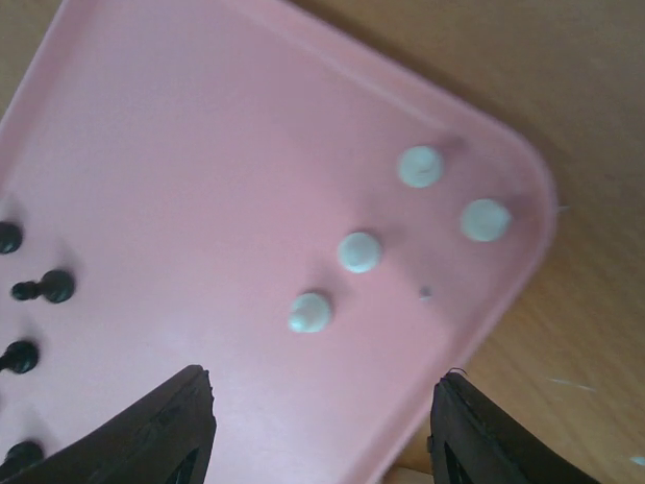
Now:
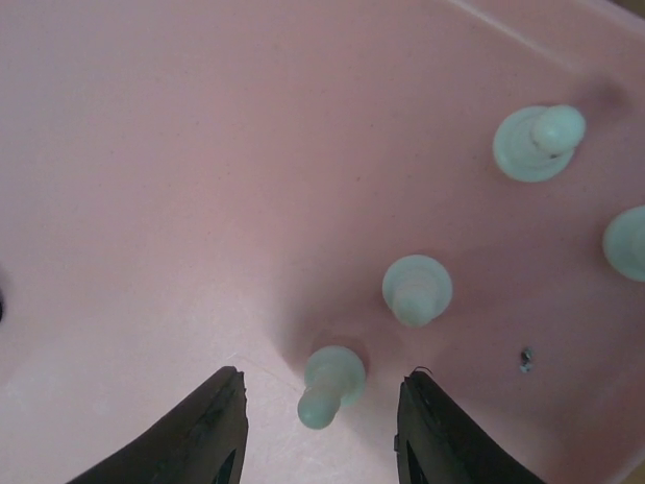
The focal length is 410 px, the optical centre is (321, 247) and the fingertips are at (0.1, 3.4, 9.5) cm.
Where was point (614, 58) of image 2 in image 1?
[455, 122]
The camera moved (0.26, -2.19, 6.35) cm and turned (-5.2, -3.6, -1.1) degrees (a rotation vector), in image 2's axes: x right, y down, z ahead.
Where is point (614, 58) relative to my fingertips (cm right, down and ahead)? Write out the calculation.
Same point in image 1: (455, 122)
Lens distortion: small
With the camera's turn undone = (455, 122) rotated by (5.2, 3.6, 1.1) degrees = (492, 80)
Shift in x = 492 - 614 = -122 px
Pixels from centre = 492 - 321 = 171 px
Depth = (focal length * move right - pixels from centre * move ahead) / shift = (410 * 0.26 - 171 * 6.35) / (-122) = (106.6 - 1085.85) / (-122) = -979.25 / (-122) = 8.0 cm
Right of the camera = (x - centre x) * depth / focal length = (614 - 321) * 8.0 / 410 = 5.7 cm
Down from the camera = (y - centre y) * depth / focal length = (58 - 247) * 8.0 / 410 = -3.7 cm
From the fingertips = (right, down, depth) - fingertips = (5.7, -3.7, 8.0) - (0.1, 3.4, 9.5) = (5.6, -7.1, -1.5) cm
Is that point where the fingertips would close? no
